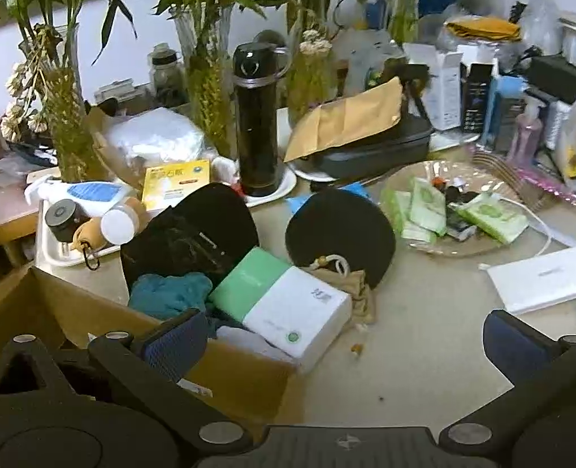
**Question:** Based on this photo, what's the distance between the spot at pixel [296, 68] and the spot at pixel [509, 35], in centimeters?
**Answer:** 54.5 cm

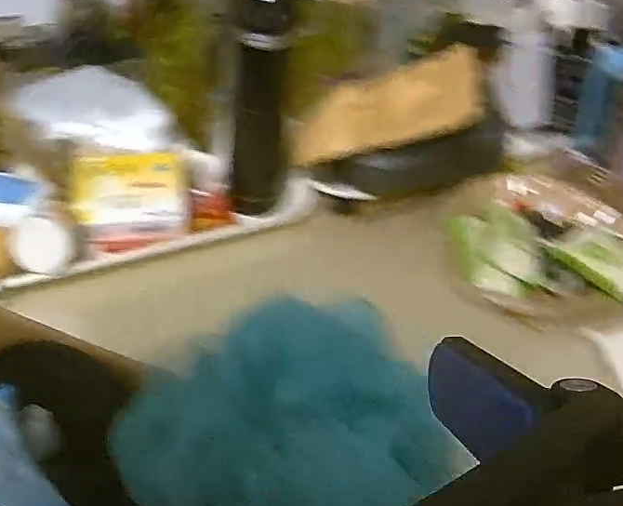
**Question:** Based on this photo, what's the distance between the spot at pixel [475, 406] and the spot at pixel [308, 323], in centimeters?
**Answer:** 15.0 cm

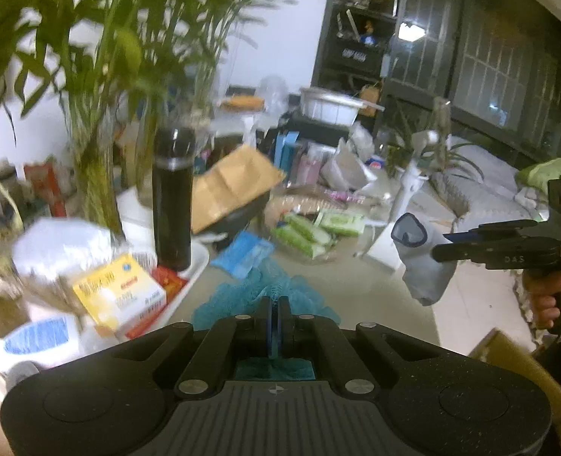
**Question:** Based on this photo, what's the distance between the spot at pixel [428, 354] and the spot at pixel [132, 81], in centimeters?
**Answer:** 46.0 cm

